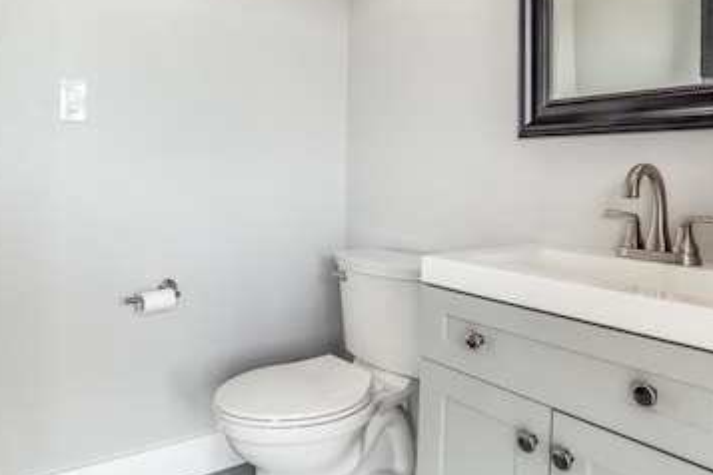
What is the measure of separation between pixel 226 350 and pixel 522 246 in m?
1.02

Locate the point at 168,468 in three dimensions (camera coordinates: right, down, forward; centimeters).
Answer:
(-62, 74, 180)

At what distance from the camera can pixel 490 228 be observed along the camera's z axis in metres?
1.68

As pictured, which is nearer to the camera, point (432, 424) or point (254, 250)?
point (432, 424)

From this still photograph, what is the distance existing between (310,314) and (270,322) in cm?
18

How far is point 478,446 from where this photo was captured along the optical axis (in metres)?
1.20

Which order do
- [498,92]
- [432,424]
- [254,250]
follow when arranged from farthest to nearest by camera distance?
[254,250] > [498,92] > [432,424]

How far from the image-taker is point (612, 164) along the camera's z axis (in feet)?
4.63

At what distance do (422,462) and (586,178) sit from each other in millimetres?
791

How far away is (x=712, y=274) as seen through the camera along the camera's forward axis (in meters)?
1.19

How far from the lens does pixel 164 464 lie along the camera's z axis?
5.86 feet

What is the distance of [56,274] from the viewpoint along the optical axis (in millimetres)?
1488

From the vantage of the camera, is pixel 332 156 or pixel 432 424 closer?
pixel 432 424

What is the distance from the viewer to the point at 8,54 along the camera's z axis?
1324 mm

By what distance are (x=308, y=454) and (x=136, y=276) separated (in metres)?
0.73

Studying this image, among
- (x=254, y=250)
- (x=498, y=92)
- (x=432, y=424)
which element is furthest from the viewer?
(x=254, y=250)

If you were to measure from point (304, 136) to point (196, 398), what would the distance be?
3.27ft

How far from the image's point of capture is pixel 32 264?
144 cm

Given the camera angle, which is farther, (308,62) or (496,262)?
(308,62)

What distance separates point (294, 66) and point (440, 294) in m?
1.10

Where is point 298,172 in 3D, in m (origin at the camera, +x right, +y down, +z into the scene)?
(-0.23, -0.25, 2.01)

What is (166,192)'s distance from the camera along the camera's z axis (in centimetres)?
168

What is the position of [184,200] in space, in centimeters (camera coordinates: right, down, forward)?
(-57, -12, 172)
